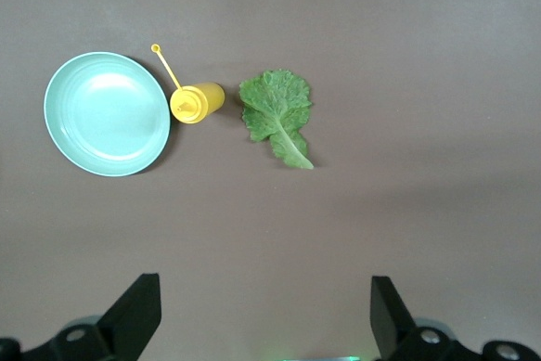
Query: Are my finger tips less than 57 centimeters off from the green lettuce leaf? True or false?
Result: True
